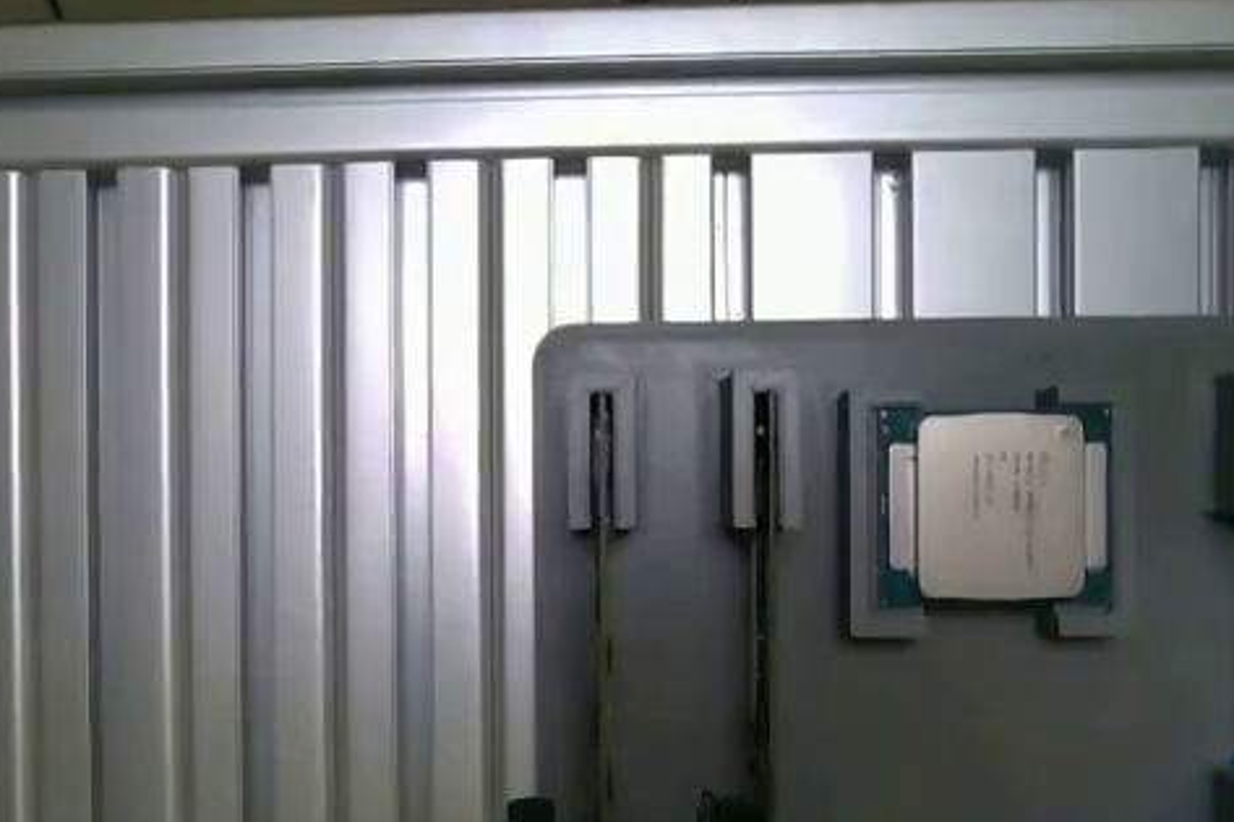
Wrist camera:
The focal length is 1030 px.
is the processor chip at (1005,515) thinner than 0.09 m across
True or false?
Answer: true
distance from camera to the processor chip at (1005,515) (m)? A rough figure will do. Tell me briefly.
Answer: In camera coordinates, the processor chip at (1005,515) has a depth of 0.23 m.
